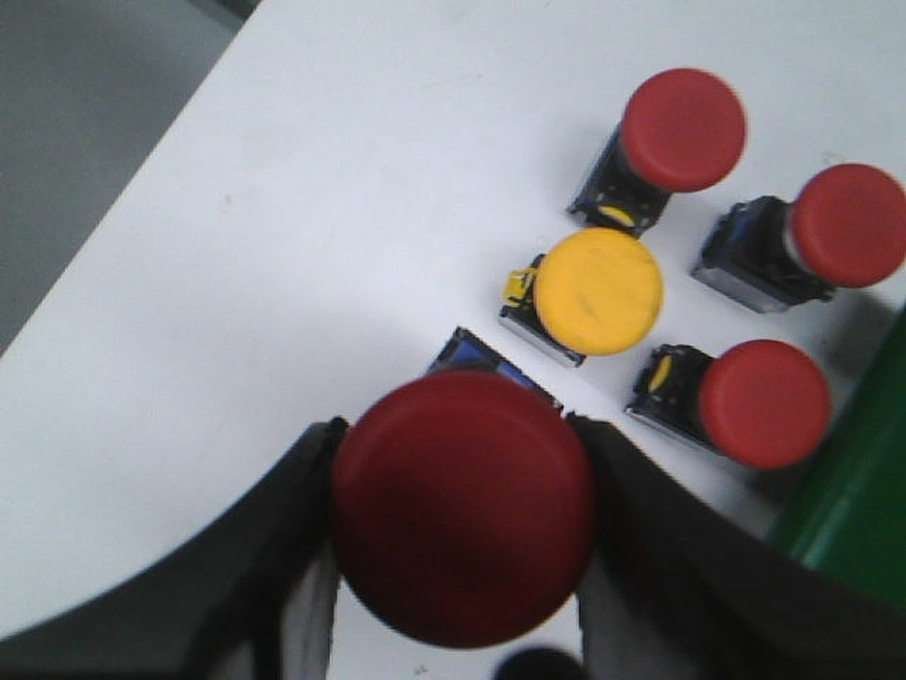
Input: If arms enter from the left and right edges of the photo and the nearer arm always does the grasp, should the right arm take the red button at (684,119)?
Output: Yes.
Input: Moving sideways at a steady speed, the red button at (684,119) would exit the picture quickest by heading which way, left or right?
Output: Right.
